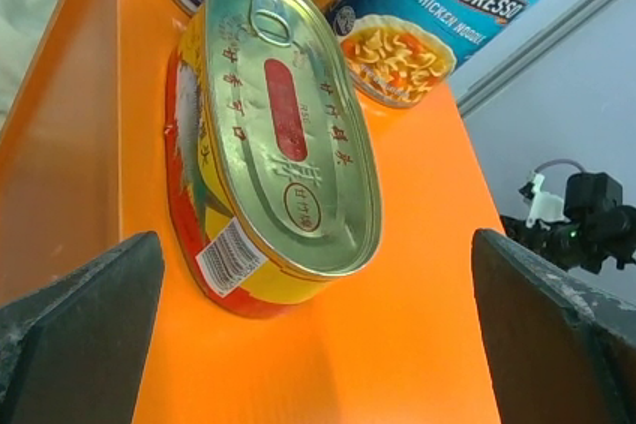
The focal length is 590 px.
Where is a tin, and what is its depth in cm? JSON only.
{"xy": [272, 171], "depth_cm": 20.1}
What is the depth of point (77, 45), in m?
0.333
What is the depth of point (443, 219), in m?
0.320
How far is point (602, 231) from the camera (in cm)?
70.2
